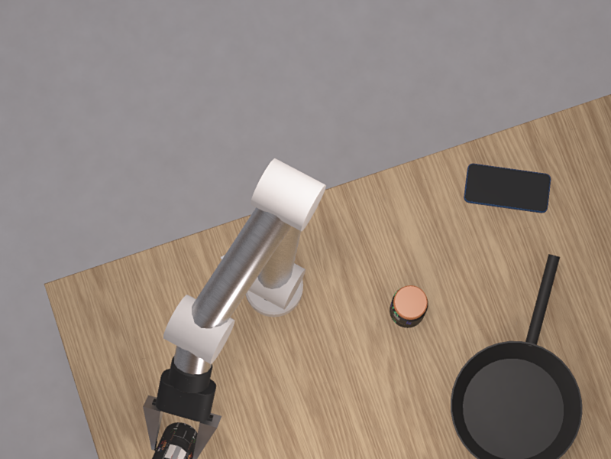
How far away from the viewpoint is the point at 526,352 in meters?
2.859

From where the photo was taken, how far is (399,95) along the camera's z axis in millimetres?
3831

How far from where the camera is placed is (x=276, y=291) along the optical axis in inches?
108.75

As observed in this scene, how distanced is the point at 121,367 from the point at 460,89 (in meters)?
1.345

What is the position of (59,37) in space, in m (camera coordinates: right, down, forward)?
(-0.611, -0.476, 3.860)

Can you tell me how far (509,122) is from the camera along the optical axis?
3.817 metres

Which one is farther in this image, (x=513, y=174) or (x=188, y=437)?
(x=513, y=174)

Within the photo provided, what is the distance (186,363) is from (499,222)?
0.707 meters

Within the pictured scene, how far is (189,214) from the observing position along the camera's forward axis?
376.3 cm

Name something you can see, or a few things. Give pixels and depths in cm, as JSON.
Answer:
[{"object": "pan", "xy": [518, 395], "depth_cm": 286.2}]

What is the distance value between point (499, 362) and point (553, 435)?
0.164 metres

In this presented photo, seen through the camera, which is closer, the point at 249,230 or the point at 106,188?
the point at 249,230

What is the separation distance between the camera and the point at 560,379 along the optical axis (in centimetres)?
285.5

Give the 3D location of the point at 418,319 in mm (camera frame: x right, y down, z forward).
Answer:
(206, 163, 2817)

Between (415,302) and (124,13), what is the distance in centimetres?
142.2

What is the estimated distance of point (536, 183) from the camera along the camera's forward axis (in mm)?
2946

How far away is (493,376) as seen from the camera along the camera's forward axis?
2.869 meters

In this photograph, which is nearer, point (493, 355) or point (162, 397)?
point (162, 397)
